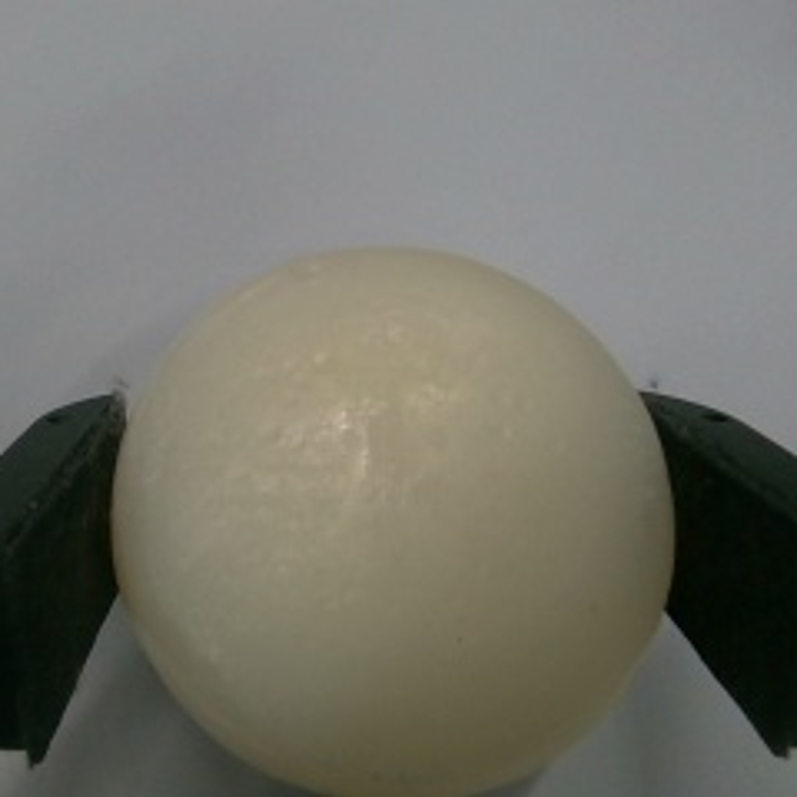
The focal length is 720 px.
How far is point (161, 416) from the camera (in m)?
0.08
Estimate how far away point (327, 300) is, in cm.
8.2
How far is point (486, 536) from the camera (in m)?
0.07
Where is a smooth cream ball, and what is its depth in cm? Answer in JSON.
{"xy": [393, 513], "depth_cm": 7.0}
